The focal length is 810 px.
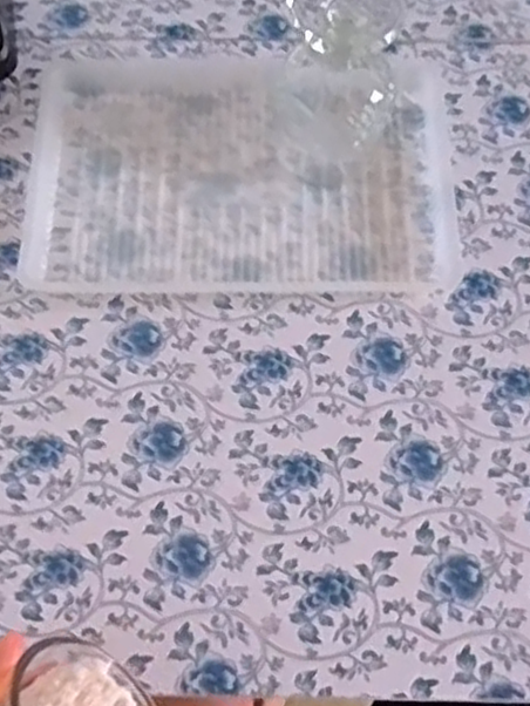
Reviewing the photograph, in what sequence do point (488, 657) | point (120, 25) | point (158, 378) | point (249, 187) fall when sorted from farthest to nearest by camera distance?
point (120, 25) → point (249, 187) → point (158, 378) → point (488, 657)

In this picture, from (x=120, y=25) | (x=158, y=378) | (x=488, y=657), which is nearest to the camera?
(x=488, y=657)

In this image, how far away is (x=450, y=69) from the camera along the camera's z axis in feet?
1.720

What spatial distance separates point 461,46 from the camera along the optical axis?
532 mm

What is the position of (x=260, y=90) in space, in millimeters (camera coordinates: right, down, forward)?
(-3, -166, 513)

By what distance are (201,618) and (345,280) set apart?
0.651 ft

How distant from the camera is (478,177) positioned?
0.493 m

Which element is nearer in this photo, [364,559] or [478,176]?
[364,559]

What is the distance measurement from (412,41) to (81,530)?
370 mm

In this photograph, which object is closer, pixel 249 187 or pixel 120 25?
pixel 249 187

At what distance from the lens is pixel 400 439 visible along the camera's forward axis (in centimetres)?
43.0

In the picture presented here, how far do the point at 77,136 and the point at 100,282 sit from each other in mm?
105

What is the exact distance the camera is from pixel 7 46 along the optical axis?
0.522 metres

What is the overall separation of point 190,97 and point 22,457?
246 millimetres

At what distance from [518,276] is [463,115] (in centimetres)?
11.6

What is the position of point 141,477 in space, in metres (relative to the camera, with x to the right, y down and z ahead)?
(-0.064, 0.064, 0.420)

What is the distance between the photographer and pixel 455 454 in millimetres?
427

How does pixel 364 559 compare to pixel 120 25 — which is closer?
pixel 364 559

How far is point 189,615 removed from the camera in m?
0.395

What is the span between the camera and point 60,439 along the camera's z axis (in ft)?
1.403

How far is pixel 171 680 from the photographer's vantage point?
383mm

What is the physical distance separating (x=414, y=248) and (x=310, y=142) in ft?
0.308

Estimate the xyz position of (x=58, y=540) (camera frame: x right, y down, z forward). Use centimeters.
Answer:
(-10.3, 9.3, 40.5)
